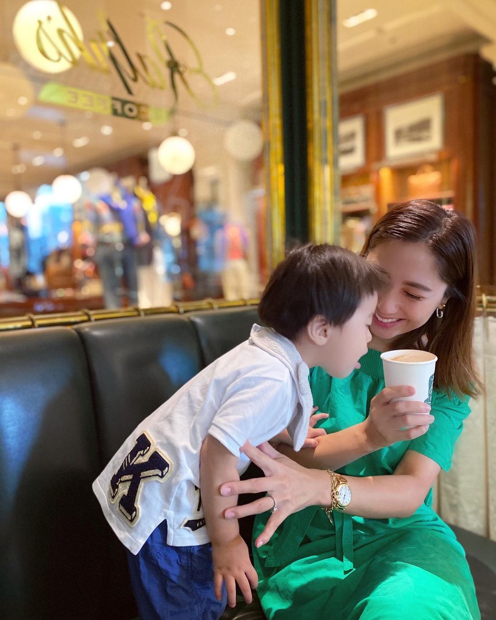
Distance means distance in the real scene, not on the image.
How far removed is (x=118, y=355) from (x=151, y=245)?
7667 millimetres

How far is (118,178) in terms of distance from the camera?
408 inches

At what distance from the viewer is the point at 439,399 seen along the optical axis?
1.13 meters

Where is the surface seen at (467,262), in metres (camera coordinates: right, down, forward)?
(0.50, -0.11, 1.14)

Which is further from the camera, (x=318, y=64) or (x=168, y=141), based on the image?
(x=168, y=141)

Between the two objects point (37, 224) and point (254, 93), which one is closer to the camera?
point (254, 93)

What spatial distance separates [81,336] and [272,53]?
1.54 meters

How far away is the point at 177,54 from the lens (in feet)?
7.01

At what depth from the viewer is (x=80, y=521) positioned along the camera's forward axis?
1162 millimetres

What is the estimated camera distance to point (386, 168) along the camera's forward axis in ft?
18.8

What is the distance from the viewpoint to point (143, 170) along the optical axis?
9.75 metres

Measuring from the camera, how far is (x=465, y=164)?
5184 millimetres

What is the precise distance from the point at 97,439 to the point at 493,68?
550 centimetres

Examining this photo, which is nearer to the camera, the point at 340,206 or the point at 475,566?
the point at 475,566

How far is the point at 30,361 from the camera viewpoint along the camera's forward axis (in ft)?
3.71

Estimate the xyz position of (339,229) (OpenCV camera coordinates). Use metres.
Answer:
(0.41, -0.36, 2.26)

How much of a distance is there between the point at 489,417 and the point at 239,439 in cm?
110

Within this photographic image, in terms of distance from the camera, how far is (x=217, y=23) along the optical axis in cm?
227

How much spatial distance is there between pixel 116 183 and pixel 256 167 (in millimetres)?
8451

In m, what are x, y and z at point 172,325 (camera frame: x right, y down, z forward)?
(-0.21, 0.04, 1.41)

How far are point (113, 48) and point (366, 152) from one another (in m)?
4.50

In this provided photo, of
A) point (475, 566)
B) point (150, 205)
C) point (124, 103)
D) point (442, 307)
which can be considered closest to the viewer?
point (442, 307)

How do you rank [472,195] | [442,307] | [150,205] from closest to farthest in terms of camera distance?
[442,307]
[472,195]
[150,205]
